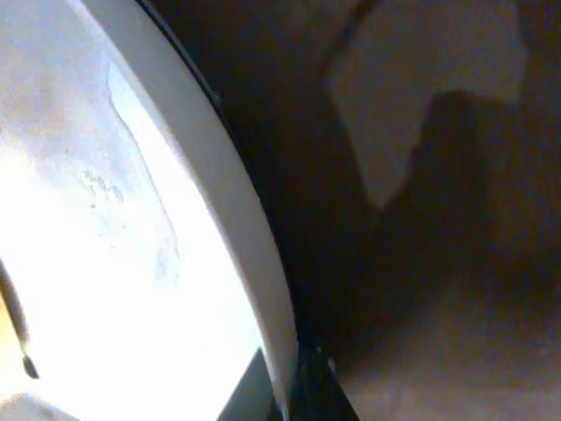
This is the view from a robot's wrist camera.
1. How far off is the point at (197,406) from whoever took this picture in meters? Digits only.
0.125
2. Tell me the distance between the camera and the point at (190,400). (Unit: meters) Digits only.
0.126
3. Is the point at (130,377) farther from the camera than the point at (494,129), or is it the other way around?
point at (130,377)
4. Who's farther from the camera here, the point at (66,216) or the point at (488,77)?
point at (66,216)
5. How far into the scene is the point at (430,276), counting from the camera in meters? Digits only.
0.083
6. How far from the point at (494,129) is the point at (130,377) in meters? Digits only.
0.120
